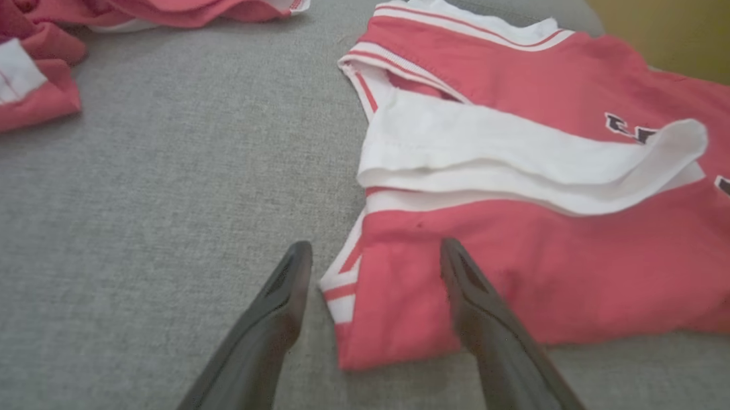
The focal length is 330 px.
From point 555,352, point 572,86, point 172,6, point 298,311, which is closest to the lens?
point 298,311

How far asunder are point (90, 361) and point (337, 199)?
90mm

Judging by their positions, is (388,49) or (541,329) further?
(388,49)

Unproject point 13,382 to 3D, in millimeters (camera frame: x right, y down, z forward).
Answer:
(-93, 47, 81)

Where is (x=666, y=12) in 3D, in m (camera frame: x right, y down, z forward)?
(0.462, -0.297, 0.478)

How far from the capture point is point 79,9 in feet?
0.52

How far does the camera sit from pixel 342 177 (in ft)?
0.45

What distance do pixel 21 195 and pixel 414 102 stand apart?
0.488ft

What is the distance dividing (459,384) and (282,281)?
0.211ft

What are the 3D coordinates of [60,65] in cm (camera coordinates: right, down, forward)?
(-13.1, -6.0, 14.1)

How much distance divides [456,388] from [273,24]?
22.0 cm

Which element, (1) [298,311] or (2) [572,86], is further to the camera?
(2) [572,86]

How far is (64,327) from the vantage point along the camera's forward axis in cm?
9.0

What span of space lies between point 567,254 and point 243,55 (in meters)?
0.18

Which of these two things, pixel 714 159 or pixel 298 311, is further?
pixel 714 159

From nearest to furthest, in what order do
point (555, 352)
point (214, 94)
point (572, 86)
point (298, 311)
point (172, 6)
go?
point (298, 311) < point (555, 352) < point (214, 94) < point (172, 6) < point (572, 86)

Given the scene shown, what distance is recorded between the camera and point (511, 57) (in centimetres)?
22.2

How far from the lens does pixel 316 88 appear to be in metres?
0.17

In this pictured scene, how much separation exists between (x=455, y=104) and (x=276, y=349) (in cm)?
12.1

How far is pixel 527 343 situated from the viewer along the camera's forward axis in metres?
0.07

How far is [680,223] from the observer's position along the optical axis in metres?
0.13

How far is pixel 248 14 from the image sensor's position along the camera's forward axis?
0.660 ft

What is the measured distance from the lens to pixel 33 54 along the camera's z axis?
0.14m
